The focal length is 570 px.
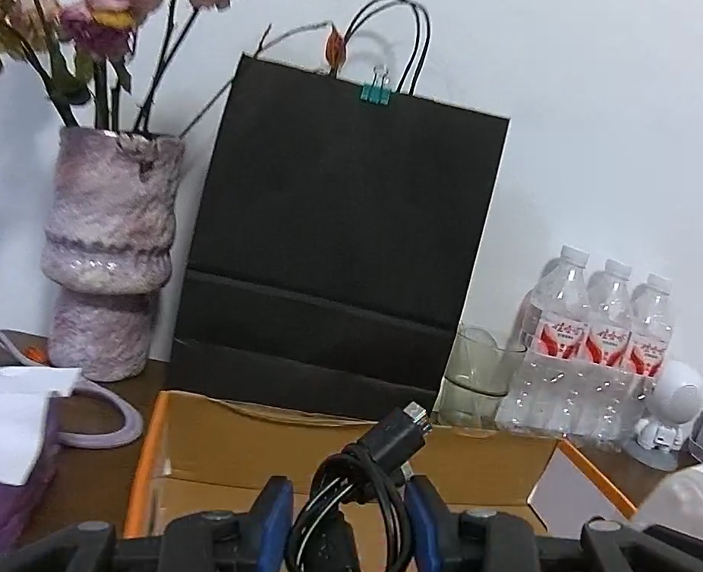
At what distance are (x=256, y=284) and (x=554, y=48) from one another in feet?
1.382

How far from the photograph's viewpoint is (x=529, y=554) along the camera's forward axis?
0.083 m

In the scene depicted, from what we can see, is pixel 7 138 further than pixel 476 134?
Yes

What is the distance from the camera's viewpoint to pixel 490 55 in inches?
22.70

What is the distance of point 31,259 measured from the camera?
589 millimetres

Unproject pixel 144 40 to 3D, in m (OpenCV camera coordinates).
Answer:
(-0.220, -0.270, 0.546)

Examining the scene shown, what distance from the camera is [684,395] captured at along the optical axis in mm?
605

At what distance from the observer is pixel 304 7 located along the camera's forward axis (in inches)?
21.72

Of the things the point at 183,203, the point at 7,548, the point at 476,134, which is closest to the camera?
the point at 7,548

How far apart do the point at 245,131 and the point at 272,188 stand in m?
0.057

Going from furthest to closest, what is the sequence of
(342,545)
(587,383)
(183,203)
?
(587,383) > (183,203) > (342,545)

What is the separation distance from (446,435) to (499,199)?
0.299m

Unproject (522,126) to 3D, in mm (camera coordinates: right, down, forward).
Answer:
(189, -181, 597)

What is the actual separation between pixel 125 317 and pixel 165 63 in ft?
0.787

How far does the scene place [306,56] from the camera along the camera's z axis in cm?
53.4

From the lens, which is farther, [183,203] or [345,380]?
[183,203]

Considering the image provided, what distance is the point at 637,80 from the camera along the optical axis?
1.936 feet

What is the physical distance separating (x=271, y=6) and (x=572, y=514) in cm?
56.4

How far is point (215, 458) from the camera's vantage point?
0.392 m

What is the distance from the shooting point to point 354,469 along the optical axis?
0.499 feet

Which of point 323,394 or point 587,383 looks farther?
point 587,383

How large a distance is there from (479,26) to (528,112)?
110 millimetres

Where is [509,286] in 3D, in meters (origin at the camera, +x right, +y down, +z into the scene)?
(0.182, -0.002, 0.637)
